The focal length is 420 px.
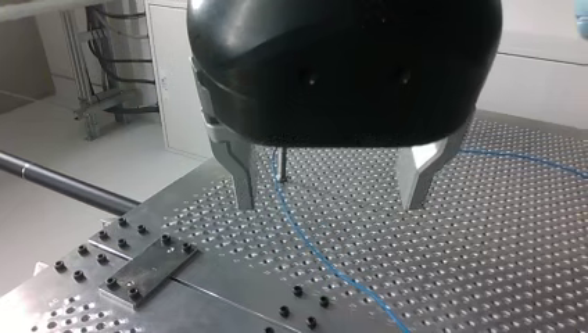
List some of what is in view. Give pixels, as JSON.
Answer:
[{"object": "blue cable", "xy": [325, 262]}]

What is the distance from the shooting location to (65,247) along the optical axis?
4.823ft

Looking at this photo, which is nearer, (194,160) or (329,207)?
(329,207)

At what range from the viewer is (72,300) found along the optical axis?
0.419 m

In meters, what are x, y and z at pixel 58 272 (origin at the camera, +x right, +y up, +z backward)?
(-0.255, -0.099, -0.449)

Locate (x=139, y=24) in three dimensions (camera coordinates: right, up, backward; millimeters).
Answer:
(-779, 759, -2067)

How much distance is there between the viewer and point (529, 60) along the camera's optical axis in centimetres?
122.8

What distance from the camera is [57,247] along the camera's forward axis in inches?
57.79

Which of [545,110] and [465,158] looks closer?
[465,158]

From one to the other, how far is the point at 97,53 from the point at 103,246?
6.250 feet

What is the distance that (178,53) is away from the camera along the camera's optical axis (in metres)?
1.795

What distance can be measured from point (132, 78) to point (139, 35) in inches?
9.48

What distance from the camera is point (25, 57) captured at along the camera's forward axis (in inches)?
95.86

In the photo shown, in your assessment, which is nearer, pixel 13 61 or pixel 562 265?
pixel 562 265

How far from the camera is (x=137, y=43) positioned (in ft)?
6.971

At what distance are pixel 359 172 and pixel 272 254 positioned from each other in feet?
0.775

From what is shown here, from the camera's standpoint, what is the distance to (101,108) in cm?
214.5

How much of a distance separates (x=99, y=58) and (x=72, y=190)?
1715 mm
